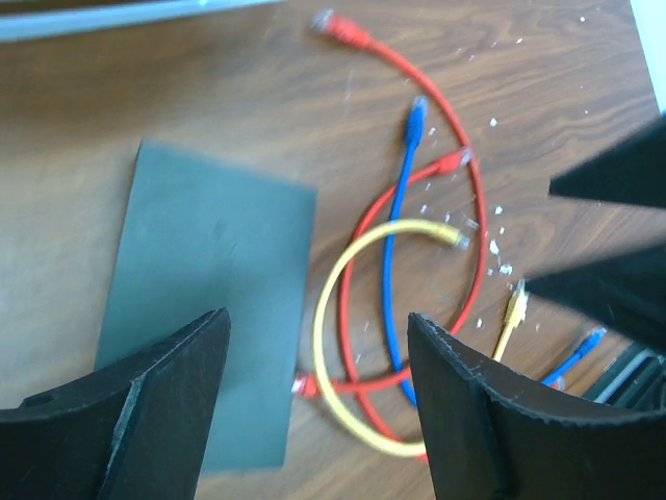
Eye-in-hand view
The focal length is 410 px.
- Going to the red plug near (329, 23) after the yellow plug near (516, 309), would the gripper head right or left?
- Left
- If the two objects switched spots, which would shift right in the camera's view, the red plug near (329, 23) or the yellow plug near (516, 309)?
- The red plug
